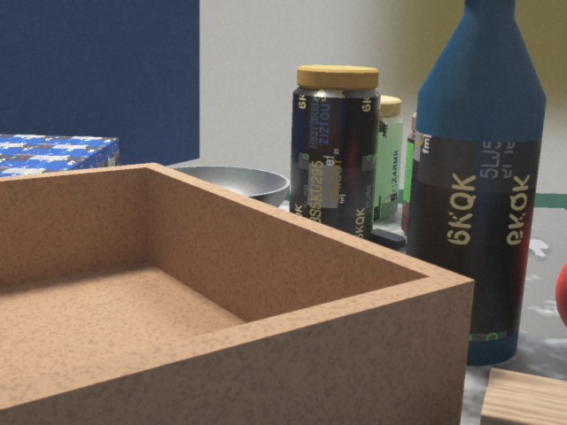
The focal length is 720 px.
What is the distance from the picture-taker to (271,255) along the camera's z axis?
1.308 ft

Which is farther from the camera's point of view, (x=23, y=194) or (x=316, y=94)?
(x=316, y=94)

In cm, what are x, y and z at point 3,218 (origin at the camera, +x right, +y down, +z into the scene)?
(-18.1, 0.4, 46.4)

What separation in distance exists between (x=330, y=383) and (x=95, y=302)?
236 millimetres

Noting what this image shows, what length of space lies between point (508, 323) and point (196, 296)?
0.197m

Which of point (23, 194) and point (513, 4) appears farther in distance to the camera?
point (23, 194)

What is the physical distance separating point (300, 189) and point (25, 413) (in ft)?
1.240

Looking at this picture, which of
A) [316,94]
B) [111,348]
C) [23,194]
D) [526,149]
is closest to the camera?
[526,149]

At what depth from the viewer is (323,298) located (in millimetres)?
365

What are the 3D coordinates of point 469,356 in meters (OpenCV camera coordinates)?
(0.101, 0.078, 0.387)

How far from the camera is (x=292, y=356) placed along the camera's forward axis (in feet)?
0.813

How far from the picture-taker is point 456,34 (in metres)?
0.372

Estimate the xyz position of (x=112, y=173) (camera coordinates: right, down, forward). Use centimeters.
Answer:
(-12.0, -2.7, 50.2)

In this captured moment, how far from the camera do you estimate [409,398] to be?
292 mm

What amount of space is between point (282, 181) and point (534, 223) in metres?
0.247

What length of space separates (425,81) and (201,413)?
22.8 cm

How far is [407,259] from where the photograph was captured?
1.063 feet

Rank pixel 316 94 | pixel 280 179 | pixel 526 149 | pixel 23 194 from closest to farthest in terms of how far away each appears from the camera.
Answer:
pixel 526 149
pixel 23 194
pixel 316 94
pixel 280 179

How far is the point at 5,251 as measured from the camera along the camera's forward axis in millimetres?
470

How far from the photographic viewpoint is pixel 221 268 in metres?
0.446

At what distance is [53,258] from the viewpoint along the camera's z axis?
0.490 meters

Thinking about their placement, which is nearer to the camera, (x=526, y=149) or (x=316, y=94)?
(x=526, y=149)
